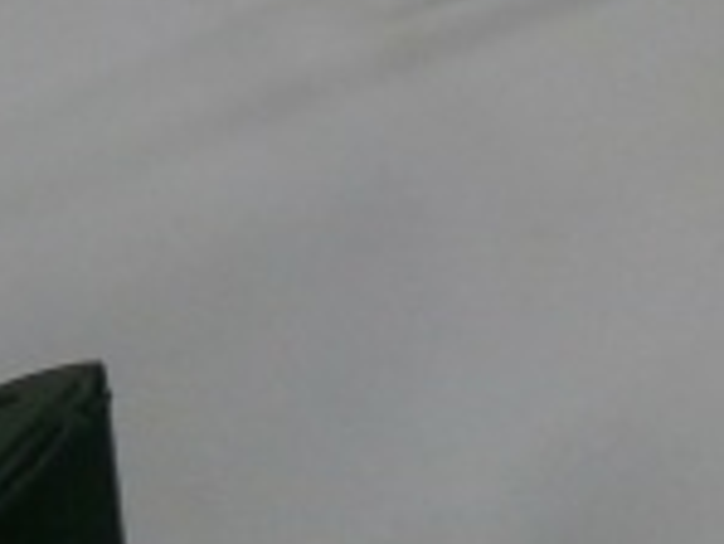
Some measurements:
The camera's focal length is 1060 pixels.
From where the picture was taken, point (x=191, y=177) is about 19 centimeters away.
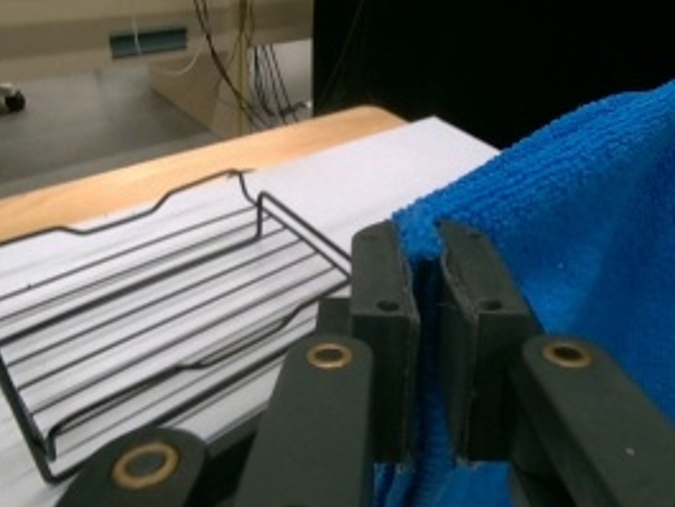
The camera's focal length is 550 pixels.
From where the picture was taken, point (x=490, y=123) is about 141 centimeters away.
